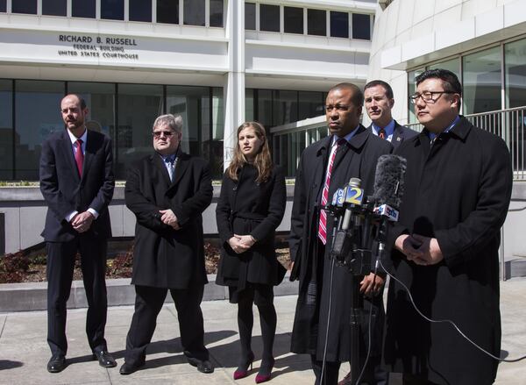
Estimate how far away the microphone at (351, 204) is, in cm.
298.8
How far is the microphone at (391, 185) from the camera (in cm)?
305.3
